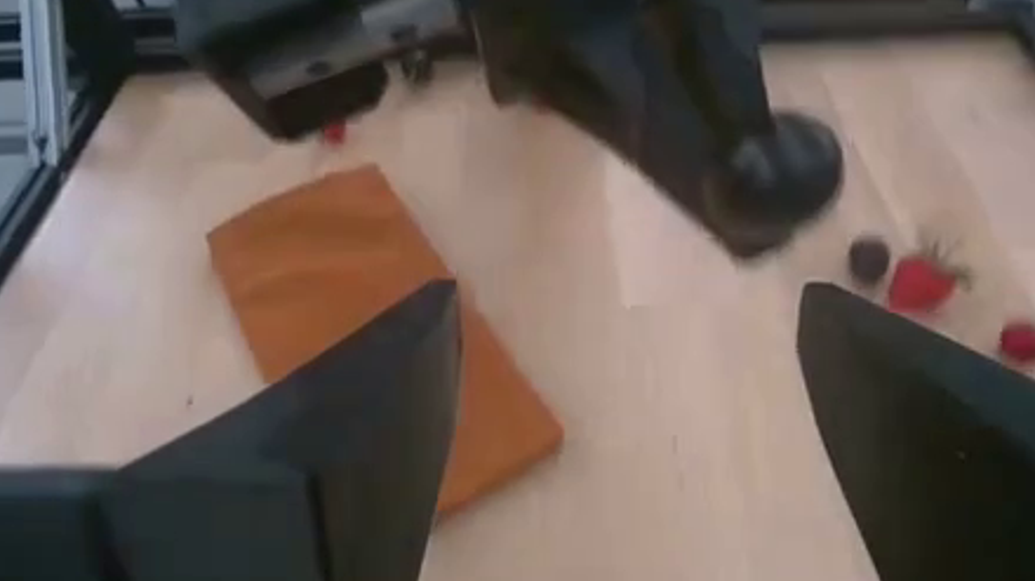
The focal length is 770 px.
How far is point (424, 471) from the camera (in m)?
0.09
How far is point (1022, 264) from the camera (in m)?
0.45
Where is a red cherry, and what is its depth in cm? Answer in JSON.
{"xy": [1024, 337], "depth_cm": 39.5}
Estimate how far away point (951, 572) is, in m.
0.07
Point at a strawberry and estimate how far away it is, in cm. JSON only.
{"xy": [923, 281], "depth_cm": 41.6}
